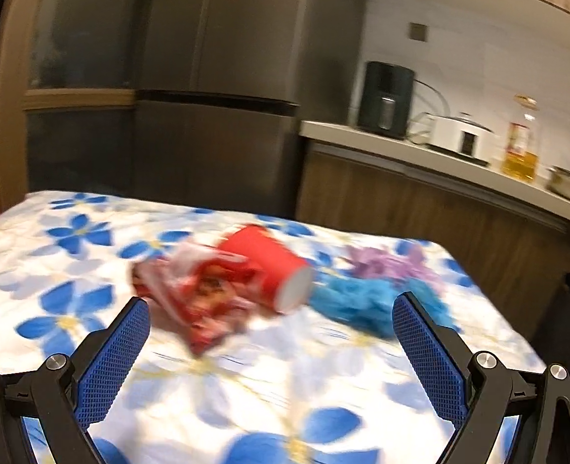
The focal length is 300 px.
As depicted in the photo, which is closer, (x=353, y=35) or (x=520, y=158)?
(x=520, y=158)

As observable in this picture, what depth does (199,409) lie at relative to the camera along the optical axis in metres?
0.165

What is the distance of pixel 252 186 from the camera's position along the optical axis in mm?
916

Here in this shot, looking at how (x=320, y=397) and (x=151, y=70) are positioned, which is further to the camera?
(x=151, y=70)

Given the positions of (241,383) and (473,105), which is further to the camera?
(473,105)

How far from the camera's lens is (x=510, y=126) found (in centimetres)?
90.6

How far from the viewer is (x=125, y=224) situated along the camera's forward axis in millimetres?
373

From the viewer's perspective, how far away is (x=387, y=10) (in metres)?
1.107

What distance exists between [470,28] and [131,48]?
5.122 feet

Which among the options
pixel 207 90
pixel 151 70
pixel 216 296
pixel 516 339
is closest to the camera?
pixel 216 296

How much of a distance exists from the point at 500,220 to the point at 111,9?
1.616 meters

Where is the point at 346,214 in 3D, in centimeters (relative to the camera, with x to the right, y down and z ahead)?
(19.7, -5.3, 94.6)

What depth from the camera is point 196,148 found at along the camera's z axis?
0.967 meters

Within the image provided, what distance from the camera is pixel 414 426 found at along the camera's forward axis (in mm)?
171

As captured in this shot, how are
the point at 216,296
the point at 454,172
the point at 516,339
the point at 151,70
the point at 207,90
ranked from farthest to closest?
the point at 151,70 > the point at 207,90 > the point at 454,172 > the point at 516,339 > the point at 216,296

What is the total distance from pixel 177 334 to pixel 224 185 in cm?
78.0

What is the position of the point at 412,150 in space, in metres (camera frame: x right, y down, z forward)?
(0.364, -0.227, 0.783)

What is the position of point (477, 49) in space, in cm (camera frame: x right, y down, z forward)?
(90.6, -82.2, 98.7)

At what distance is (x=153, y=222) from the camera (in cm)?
39.9

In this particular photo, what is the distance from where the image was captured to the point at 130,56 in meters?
1.022

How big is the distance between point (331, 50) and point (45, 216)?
3.301ft

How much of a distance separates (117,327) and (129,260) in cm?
24.6

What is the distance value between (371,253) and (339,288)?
0.080 metres
